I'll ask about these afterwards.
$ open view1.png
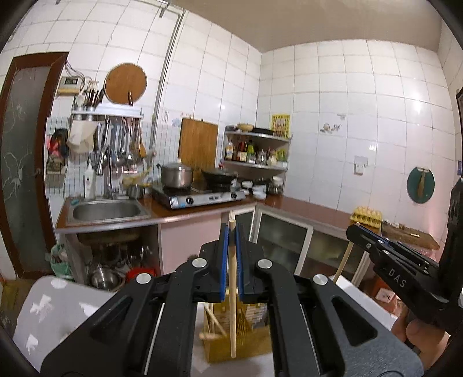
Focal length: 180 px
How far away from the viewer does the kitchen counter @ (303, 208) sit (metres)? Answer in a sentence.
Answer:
From the viewpoint of this photo, the kitchen counter @ (303, 208) is 1.562 m away.
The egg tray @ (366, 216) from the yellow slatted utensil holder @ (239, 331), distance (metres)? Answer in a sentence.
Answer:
A string stretched from the egg tray @ (366, 216) to the yellow slatted utensil holder @ (239, 331) would measure 1.425 m.
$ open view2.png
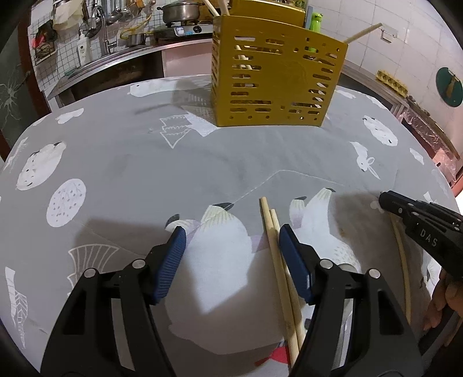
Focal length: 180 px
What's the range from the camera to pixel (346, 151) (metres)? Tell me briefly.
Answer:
The z-distance from the camera to pixel (346, 151) is 0.196 m.
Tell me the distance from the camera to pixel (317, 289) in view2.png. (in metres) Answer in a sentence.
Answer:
Pixel (317, 289) in view2.png has a depth from the camera of 0.062 m.
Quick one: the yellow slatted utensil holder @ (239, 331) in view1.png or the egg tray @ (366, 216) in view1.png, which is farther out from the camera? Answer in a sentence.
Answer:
As for the egg tray @ (366, 216) in view1.png and the yellow slatted utensil holder @ (239, 331) in view1.png, the farther away is the egg tray.
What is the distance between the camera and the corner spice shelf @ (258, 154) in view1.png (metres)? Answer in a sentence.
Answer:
Along the camera's viewing axis, the corner spice shelf @ (258, 154) in view1.png is 1.921 m out.
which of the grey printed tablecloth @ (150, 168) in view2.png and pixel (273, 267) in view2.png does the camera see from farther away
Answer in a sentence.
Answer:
Checking the grey printed tablecloth @ (150, 168) in view2.png against pixel (273, 267) in view2.png, the farther from the camera turns out to be the grey printed tablecloth @ (150, 168) in view2.png.
